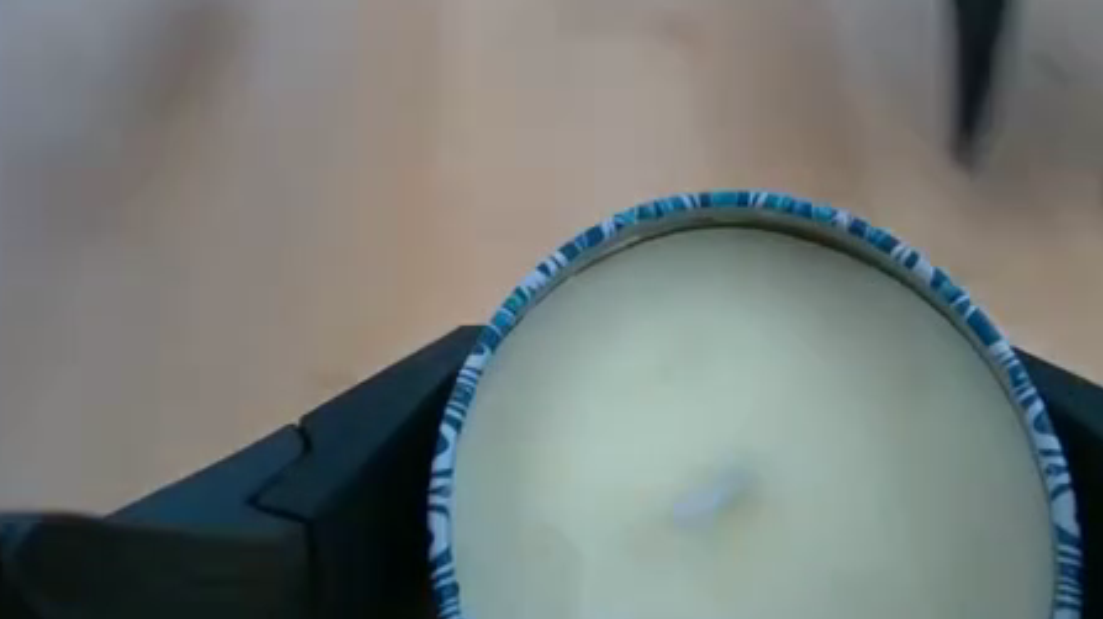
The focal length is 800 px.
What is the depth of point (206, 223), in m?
0.271
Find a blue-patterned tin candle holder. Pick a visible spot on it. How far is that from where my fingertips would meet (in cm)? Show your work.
Where the fingertips would meet: pixel (715, 365), depth ≈ 11.0 cm
Blue-patterned tin candle holder: pixel (736, 477), depth ≈ 7.9 cm
Forward = object depth - fingertip depth = 7.9 - 11.0 = -3.1 cm
Right of the fingertips ≈ -0.1 cm
Down from the fingertips ≈ 0.6 cm
Total distance = sqrt(forward^2 + right^2 + down^2) = sqrt((-3.1)^2 + (-0.1)^2 + 0.6^2) = 3.2 cm
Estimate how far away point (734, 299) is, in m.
0.085
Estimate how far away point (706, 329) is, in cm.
8.4
